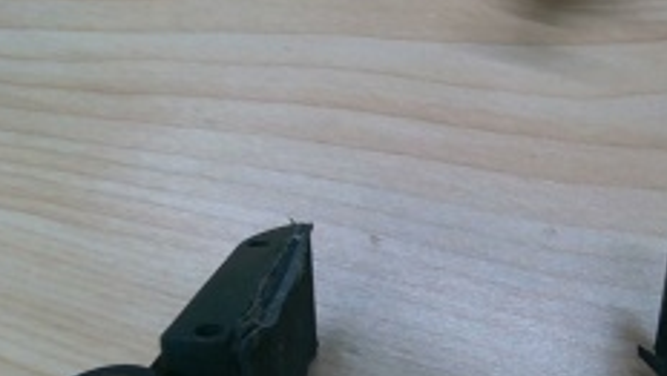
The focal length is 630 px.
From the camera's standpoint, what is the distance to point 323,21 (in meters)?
0.154

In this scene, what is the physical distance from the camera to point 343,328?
110 millimetres

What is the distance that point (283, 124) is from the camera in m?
0.137

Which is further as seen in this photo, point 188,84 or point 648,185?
point 188,84

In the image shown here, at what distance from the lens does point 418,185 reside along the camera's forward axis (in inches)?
4.90

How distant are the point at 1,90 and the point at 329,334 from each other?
0.096 metres

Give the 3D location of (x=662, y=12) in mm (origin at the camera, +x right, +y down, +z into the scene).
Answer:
(78, -42, 143)

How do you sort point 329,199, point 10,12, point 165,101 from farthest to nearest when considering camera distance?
point 10,12 > point 165,101 > point 329,199

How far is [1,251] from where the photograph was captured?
0.129 metres

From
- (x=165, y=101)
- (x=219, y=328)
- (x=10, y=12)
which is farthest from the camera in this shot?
(x=10, y=12)

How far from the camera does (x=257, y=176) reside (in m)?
0.131

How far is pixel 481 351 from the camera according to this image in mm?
103

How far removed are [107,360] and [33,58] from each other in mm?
79

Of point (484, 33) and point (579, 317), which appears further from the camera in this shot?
point (484, 33)

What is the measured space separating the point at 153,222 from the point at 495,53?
0.268ft

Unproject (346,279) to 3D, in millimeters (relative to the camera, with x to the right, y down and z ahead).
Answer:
(3, 17, 115)

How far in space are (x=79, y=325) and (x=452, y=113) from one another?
0.272ft

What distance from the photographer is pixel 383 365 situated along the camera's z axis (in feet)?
0.344

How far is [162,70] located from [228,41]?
1.6 cm

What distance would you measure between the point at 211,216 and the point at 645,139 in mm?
90

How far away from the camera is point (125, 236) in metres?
0.127

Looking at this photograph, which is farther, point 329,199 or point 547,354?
point 329,199

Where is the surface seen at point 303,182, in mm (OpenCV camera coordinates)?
(-6, -1, 128)
